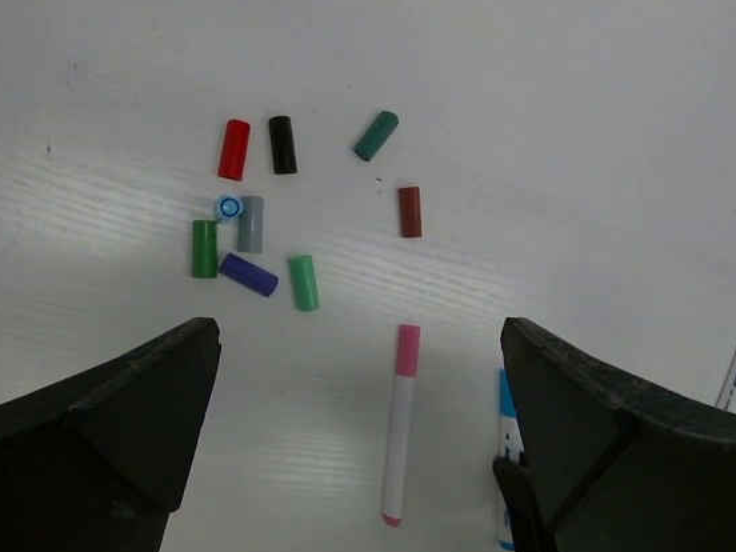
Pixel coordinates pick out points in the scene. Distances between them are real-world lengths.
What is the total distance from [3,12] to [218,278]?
0.509 ft

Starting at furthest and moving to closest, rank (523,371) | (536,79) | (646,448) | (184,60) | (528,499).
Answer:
(536,79) > (528,499) > (184,60) > (523,371) > (646,448)

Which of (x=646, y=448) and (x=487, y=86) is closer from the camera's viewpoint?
(x=646, y=448)

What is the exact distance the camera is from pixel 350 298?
0.306 meters

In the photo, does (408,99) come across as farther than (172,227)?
Yes

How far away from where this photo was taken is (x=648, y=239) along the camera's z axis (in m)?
0.389

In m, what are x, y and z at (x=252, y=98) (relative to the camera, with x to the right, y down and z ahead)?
(-0.062, -0.096, 0.281)

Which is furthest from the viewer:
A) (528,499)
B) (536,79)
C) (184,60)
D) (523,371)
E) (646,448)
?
(536,79)

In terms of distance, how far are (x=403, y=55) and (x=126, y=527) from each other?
0.286 metres

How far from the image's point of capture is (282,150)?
281 millimetres

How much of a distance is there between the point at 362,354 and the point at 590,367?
216 millimetres

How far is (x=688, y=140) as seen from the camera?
0.399 metres

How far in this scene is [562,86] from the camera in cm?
35.3

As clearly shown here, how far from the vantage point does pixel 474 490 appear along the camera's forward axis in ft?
1.125

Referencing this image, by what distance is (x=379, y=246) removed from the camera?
0.311 m

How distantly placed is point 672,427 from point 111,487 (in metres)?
0.092

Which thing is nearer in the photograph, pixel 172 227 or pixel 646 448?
pixel 646 448

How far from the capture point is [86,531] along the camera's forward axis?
0.281 ft

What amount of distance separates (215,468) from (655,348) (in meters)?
0.328

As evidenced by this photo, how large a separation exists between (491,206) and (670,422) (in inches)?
10.84

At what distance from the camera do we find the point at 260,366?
29.0 cm

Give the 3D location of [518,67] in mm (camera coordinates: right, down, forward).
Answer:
(99, -138, 340)

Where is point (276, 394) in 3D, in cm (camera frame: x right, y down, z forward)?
(-5.1, 6.6, 29.4)
